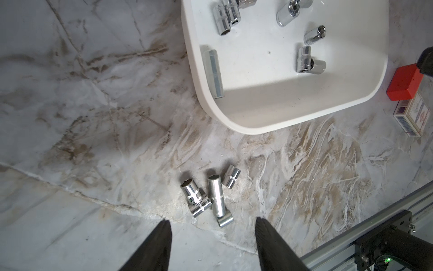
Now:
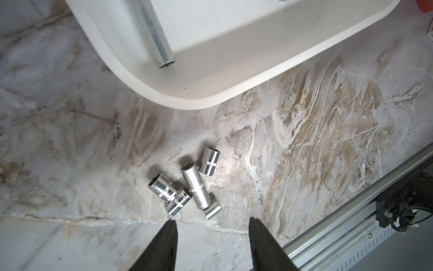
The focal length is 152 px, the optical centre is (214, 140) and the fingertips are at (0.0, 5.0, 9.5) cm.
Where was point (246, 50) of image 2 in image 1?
[270, 99]
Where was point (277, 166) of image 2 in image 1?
[279, 193]
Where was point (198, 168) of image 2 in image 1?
[221, 180]
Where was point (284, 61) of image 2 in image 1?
[303, 115]
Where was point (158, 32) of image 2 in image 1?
[218, 76]
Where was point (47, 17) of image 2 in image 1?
[146, 50]
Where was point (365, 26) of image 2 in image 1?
[354, 104]
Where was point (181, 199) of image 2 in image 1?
[204, 204]
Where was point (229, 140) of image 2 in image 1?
[247, 163]
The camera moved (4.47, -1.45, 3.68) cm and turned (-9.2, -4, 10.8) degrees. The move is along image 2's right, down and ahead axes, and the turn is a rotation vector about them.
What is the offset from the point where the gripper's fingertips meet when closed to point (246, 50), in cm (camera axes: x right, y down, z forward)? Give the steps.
In image 1: (270, 99)
Lens distortion: small
Corrected for the turn = (270, 99) rotated by (9.2, 4, -10.8) degrees = (274, 58)
Parallax in x = 274 - 246 = 28 px
Pixels from centre = 274 - 214 = 60 px
Depth = (focal length * move right - pixels from centre * move ahead) / parallax = (152 * 4.47 - 60 * 3.68) / 28 = (679.44 - 220.8) / 28 = 458.64 / 28 = 16.4 cm
Right of the camera ≈ 3.5 cm
Down from the camera ≈ -9.1 cm
Offset = (right, down, depth) - fingertips = (3.5, -9.1, 16.4) - (0.0, 5.0, 9.5) = (3.5, -14.1, 6.9) cm
Would closing now pinch that exact spot? no
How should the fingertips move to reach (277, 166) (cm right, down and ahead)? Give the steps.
In image 1: (279, 193)
Lens distortion: small
Corrected for the turn = (279, 193) rotated by (9.2, 4, -10.8) degrees = (296, 154)
Parallax in x = 296 - 277 = 19 px
Pixels from centre = 296 - 214 = 82 px
Depth = (focal length * move right - pixels from centre * move ahead) / parallax = (152 * 4.47 - 82 * 3.68) / 19 = (679.44 - 301.76) / 19 = 377.68 / 19 = 19.9 cm
Right of the camera ≈ 8.3 cm
Down from the camera ≈ 3.1 cm
Offset = (right, down, depth) - fingertips = (8.3, 3.1, 19.9) - (0.0, 5.0, 9.5) = (8.3, -1.9, 10.4) cm
Would closing now pinch that exact spot? no
